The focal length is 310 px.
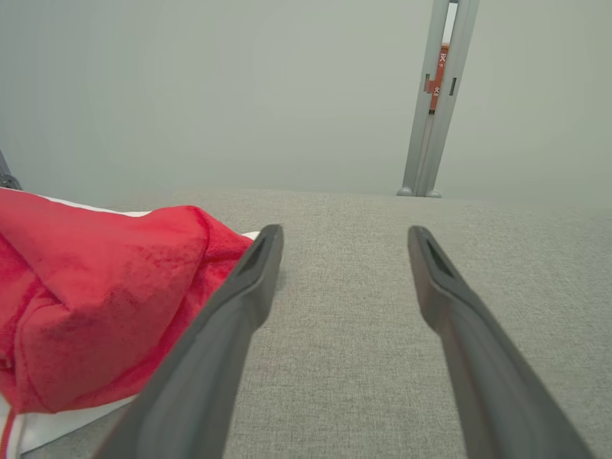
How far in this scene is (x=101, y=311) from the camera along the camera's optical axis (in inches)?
5.93

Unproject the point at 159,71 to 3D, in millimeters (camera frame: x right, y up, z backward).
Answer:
(-303, 329, -659)

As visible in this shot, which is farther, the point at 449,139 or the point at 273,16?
the point at 449,139

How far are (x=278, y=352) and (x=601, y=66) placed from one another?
0.81m

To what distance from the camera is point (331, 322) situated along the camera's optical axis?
0.804 feet

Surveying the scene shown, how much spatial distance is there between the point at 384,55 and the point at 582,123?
18.28 inches

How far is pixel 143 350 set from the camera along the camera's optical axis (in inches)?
7.33

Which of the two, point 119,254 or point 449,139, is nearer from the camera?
point 119,254

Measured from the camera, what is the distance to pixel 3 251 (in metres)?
0.19

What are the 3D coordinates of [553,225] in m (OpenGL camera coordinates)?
(0.320, 0.005, -0.371)

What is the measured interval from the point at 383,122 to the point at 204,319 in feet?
2.24

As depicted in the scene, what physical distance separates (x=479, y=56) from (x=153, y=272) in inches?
27.06

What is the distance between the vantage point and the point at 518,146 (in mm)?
656

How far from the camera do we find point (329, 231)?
1.153 ft

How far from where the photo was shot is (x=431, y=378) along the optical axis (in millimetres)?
204

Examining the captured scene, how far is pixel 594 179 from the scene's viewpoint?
674 millimetres

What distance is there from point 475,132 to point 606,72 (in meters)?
0.28

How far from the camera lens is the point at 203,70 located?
65.1 cm

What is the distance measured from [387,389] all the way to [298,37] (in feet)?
2.07

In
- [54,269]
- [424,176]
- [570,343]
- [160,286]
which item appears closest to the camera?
[54,269]

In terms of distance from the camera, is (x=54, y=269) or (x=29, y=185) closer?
(x=54, y=269)

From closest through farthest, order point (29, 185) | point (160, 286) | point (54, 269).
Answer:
point (54, 269), point (160, 286), point (29, 185)

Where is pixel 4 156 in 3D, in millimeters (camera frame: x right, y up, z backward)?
(-735, 178, -791)
